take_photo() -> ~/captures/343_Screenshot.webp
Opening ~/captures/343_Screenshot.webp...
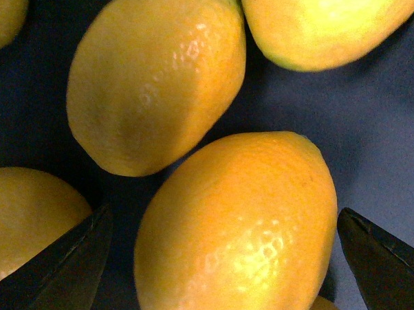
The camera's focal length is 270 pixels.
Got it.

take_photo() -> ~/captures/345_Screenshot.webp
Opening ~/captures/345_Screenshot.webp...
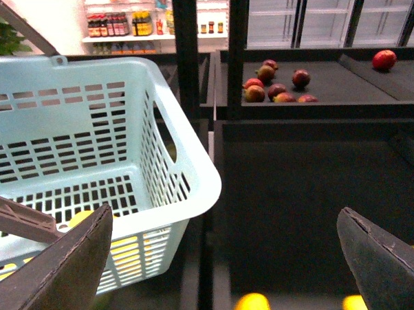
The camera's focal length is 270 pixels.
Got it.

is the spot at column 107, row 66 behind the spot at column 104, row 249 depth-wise Yes
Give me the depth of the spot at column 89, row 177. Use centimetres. It's 46.6 centimeters away.
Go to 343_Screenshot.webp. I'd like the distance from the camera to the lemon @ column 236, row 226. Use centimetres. Approximately 7.3 centimeters.
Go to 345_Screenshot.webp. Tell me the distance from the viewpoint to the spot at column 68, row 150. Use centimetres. The camera is 43.7 centimeters from the spot at column 68, row 150.
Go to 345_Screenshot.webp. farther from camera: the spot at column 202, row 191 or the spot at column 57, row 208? It's the spot at column 57, row 208.
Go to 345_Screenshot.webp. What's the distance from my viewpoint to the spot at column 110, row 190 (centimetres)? 45.6 centimeters from the camera.
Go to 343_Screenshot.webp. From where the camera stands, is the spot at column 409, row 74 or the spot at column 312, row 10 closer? It's the spot at column 312, row 10.
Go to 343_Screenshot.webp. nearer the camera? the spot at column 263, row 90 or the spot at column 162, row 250 I'd say the spot at column 162, row 250.
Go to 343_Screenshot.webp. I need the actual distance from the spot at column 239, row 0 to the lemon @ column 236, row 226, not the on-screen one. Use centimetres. Just about 7.1 centimeters.
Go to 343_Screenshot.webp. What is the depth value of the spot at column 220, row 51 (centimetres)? Roughly 8.3 centimeters from the viewpoint.
